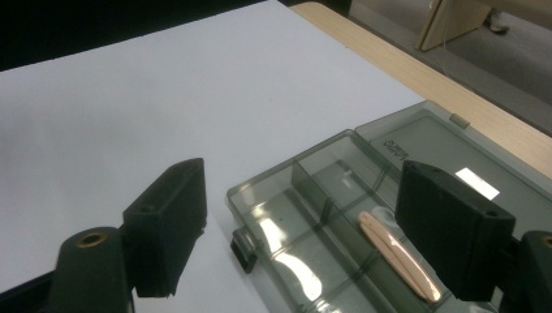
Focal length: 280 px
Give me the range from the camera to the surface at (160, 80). 370mm
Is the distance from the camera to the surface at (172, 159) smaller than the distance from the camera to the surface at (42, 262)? no
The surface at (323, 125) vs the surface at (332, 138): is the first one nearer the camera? no
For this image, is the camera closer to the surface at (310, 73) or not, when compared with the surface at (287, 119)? no
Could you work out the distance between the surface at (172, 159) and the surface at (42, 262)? 130mm
